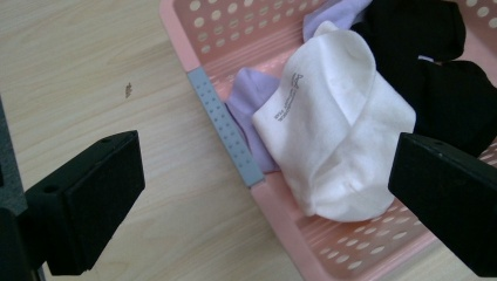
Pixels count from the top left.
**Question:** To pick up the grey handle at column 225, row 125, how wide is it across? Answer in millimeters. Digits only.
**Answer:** 10

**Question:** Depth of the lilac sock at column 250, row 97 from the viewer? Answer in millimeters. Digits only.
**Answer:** 226

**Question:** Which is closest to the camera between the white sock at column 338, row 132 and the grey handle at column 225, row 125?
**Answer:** grey handle

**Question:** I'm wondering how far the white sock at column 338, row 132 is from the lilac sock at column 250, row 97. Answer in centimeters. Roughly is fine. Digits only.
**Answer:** 9

